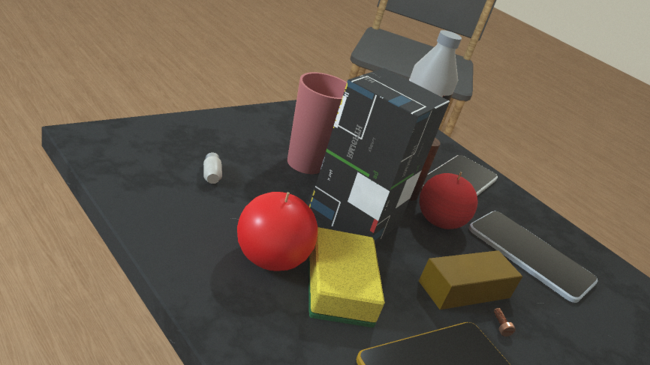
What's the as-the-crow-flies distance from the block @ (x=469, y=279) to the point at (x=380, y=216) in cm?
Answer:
11.2
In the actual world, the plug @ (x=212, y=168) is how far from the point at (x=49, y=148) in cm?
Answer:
19.3
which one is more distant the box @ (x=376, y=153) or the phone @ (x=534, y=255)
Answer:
phone
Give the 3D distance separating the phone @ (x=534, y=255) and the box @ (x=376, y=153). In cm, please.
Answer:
25.9
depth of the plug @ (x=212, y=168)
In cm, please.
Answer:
67.6
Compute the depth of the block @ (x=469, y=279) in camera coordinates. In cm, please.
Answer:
60.5
